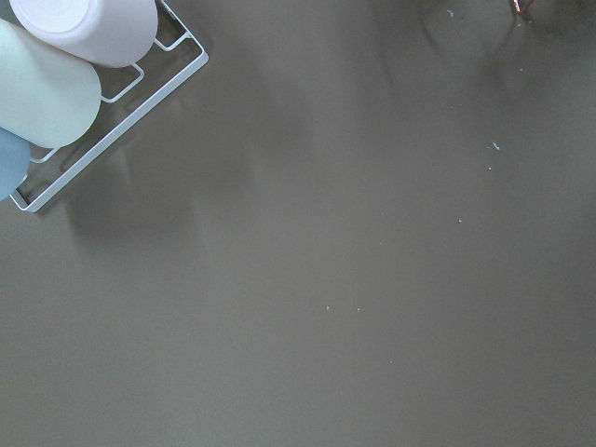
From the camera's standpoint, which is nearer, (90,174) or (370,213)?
(370,213)

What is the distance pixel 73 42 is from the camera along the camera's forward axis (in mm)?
265

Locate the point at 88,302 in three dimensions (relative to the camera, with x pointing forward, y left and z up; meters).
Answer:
(0.399, 0.194, -0.070)

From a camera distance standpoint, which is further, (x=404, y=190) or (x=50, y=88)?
(x=404, y=190)

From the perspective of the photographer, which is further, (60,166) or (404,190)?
(60,166)

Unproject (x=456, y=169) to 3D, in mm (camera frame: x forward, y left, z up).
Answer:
(373, -136, 49)

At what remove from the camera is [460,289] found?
14.35 inches

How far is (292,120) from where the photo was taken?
39.2 cm

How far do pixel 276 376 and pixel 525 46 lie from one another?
1.179ft

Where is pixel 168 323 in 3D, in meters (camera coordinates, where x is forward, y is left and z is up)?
(0.390, 0.117, -0.088)

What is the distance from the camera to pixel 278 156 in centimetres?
39.1

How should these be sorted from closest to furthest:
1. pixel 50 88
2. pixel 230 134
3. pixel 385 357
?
pixel 50 88 < pixel 385 357 < pixel 230 134

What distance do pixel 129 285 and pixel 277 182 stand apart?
0.540 feet

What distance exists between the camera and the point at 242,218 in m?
0.39

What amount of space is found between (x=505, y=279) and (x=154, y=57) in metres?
0.37

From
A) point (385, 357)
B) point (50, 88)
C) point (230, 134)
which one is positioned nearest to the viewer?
point (50, 88)

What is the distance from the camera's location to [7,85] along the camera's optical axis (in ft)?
0.87

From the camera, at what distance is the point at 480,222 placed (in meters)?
0.37

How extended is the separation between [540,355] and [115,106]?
434 mm

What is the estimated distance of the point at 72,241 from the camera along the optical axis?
0.41 metres

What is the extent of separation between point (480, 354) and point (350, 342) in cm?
10.7

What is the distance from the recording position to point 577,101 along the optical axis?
0.37 m

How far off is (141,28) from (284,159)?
15.2cm
